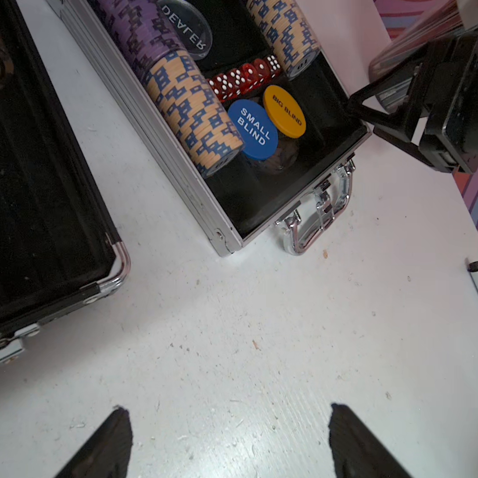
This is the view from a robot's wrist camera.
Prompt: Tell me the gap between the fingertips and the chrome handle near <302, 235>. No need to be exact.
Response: 18 cm

